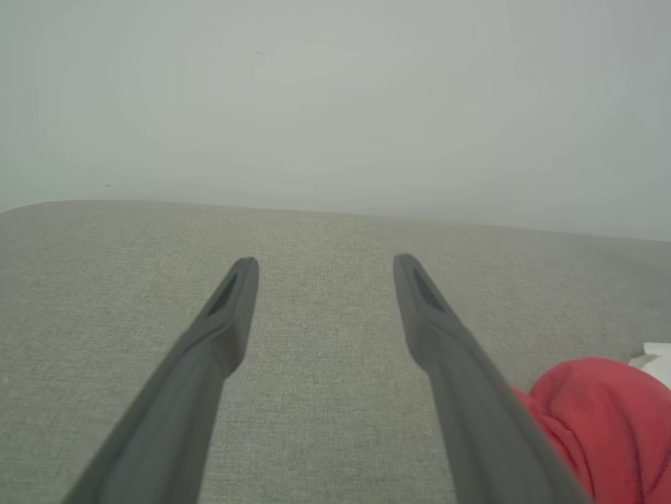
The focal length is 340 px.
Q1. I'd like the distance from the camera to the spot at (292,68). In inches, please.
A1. About 19.4 inches from the camera.

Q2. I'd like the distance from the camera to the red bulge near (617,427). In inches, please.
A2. About 5.7 inches from the camera.

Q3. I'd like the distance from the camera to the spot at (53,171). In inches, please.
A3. About 22.6 inches from the camera.

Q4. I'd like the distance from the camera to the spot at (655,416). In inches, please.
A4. About 5.5 inches from the camera.

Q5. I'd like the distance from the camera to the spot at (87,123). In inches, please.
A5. About 20.9 inches from the camera.

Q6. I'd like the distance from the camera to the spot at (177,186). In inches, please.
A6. About 23.4 inches from the camera.

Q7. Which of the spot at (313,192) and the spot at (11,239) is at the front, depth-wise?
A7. The spot at (11,239) is the nearer one.

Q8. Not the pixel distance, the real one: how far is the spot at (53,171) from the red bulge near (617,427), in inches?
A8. Just about 30.5 inches.

